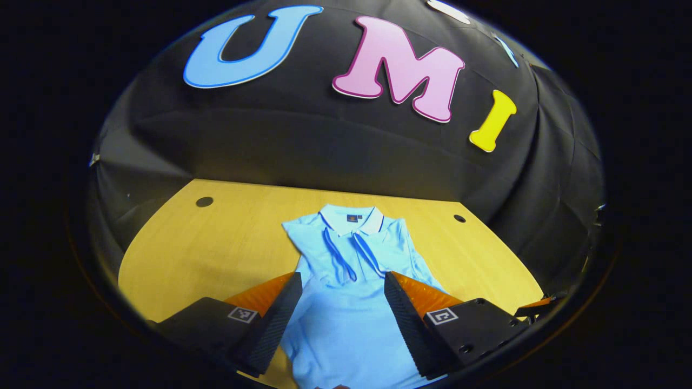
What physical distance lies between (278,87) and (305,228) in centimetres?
35.7

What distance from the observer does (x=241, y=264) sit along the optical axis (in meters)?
0.247

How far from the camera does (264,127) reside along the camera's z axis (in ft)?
1.116

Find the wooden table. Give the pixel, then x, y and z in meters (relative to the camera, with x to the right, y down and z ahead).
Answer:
(216, 243), at (-0.259, 0.101, 0.268)

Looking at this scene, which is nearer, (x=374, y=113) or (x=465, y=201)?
(x=374, y=113)

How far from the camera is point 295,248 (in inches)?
12.42

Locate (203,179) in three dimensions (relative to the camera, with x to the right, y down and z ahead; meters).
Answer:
(-0.476, -0.077, 0.435)

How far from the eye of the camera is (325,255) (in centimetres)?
31.2

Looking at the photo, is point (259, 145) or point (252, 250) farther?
point (259, 145)

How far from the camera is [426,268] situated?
0.315 meters

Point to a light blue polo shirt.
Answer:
(346, 280)

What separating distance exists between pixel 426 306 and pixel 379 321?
0.181 metres

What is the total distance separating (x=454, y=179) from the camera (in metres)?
0.546

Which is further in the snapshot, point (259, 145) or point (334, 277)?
point (259, 145)

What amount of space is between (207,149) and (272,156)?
20.0 cm

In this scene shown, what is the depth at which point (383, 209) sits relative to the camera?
505 millimetres

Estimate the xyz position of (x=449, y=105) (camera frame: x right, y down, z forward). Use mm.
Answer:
(281, -288, 337)

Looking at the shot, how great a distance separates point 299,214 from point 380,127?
0.315 meters

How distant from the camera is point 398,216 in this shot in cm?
48.5
